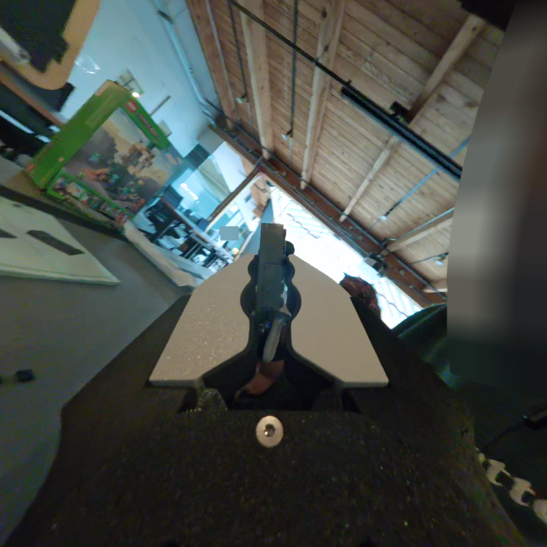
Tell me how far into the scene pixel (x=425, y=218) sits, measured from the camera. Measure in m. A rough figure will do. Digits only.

3.75

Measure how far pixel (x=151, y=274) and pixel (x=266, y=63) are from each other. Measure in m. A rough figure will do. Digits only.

4.41

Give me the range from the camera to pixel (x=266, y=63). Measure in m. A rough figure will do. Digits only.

3.54

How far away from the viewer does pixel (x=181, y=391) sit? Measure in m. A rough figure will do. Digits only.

0.06

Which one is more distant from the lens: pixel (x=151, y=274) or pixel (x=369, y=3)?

pixel (x=369, y=3)

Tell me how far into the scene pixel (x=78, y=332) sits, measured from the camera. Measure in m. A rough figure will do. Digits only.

0.24

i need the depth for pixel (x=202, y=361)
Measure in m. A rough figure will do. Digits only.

0.07

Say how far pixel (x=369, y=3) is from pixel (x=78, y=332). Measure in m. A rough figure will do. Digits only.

3.29

